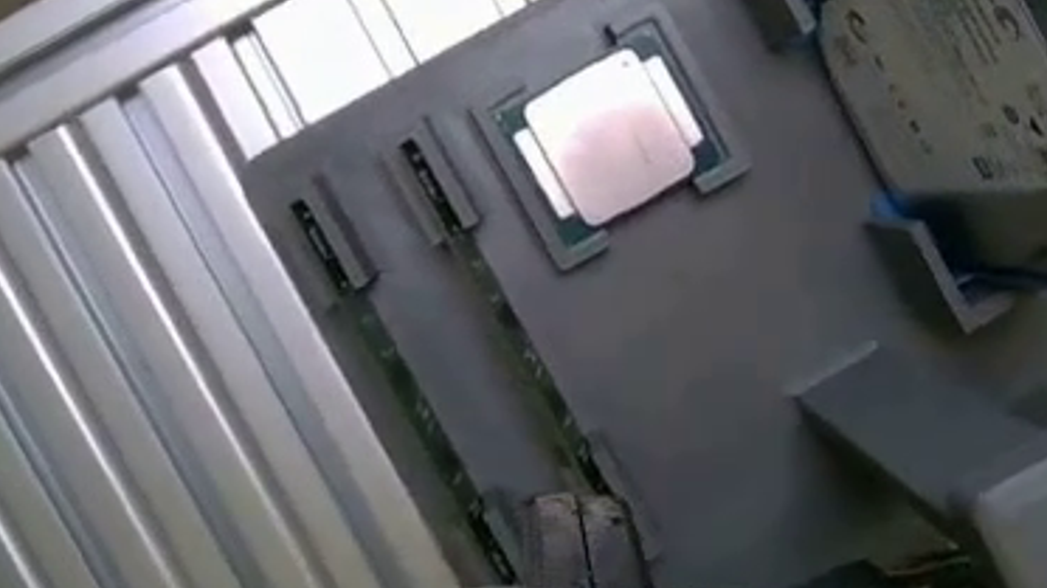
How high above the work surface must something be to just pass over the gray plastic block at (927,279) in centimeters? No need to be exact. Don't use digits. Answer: five centimetres
